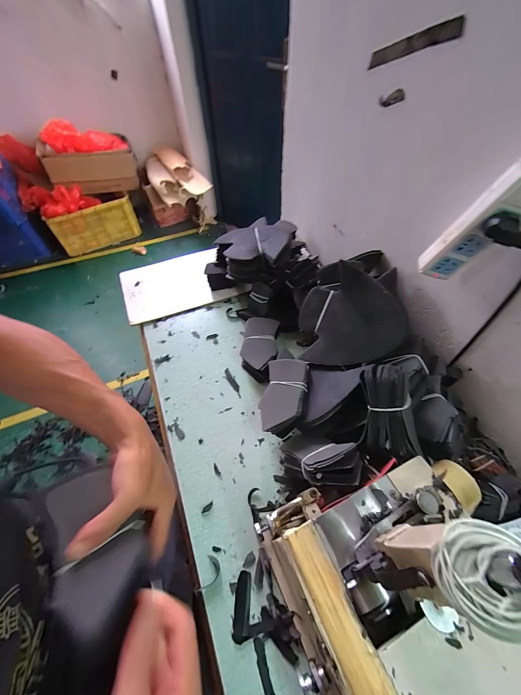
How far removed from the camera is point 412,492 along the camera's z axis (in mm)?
340

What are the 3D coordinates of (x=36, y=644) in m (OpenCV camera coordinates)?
(-0.208, 0.276, 0.252)

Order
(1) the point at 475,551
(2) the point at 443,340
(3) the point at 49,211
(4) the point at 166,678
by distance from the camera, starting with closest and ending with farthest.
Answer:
(1) the point at 475,551 → (4) the point at 166,678 → (2) the point at 443,340 → (3) the point at 49,211

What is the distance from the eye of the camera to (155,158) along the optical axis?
177.7 centimetres

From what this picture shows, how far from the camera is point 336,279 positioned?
543 millimetres

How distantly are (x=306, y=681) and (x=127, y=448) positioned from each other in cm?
33.8

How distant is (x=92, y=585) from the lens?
227 mm

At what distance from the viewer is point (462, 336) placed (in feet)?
1.596

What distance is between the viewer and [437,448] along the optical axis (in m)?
0.400

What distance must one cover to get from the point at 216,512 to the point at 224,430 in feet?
0.450

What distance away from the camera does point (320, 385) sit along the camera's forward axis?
1.656 ft

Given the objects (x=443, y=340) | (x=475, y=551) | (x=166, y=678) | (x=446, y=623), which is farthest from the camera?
(x=443, y=340)

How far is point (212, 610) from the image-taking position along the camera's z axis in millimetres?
377

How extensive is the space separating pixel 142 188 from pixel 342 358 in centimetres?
197.6

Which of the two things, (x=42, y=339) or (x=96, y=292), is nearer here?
(x=42, y=339)

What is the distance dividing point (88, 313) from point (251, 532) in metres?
1.684

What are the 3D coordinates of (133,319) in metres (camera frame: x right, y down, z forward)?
(-0.316, -0.071, 0.674)

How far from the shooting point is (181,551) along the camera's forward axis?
17.54 inches

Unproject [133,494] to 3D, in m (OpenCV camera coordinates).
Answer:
(-0.124, 0.144, 0.264)

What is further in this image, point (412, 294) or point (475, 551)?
point (412, 294)

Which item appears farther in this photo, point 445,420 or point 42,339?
point 445,420

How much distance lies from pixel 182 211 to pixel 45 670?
7.296ft

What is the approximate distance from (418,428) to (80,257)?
7.240 ft
